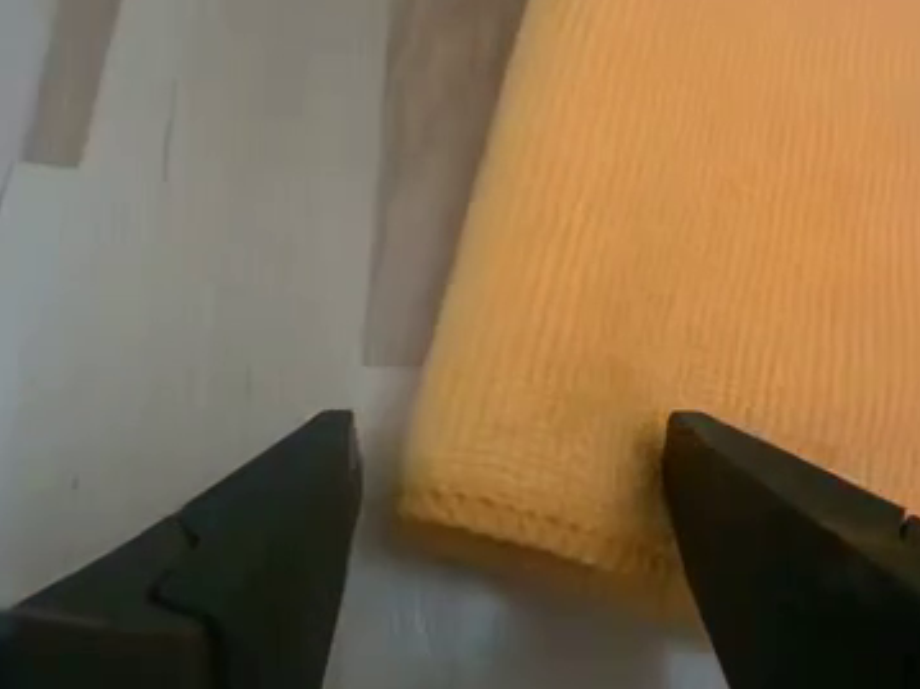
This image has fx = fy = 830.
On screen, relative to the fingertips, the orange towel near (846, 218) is higher.
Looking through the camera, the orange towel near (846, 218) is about 13.5 cm away.
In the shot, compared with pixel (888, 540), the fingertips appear higher.
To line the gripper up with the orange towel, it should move 5.7 cm to the right and 2.1 cm up.
